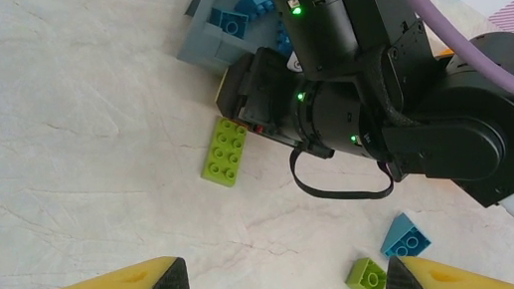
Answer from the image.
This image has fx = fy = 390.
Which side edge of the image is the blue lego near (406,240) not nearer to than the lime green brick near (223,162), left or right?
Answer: left
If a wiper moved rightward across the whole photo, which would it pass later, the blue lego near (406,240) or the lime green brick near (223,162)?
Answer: the blue lego
